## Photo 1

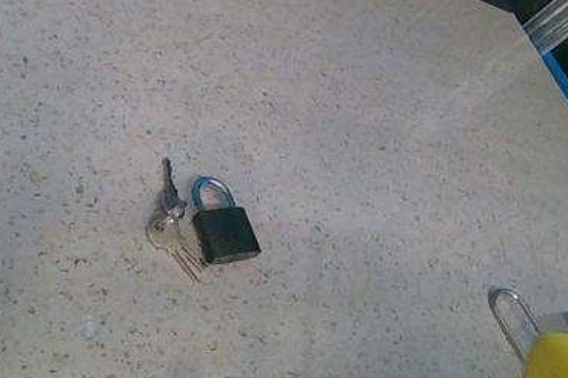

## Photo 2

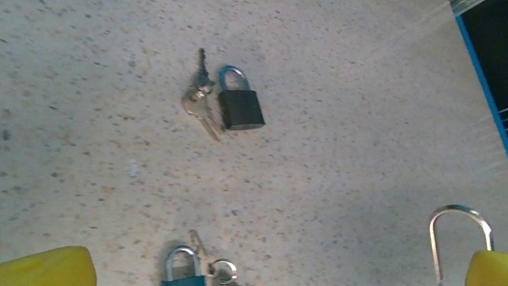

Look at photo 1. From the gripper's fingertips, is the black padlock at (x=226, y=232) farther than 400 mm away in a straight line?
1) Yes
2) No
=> 2) No
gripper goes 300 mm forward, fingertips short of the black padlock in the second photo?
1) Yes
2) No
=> 2) No
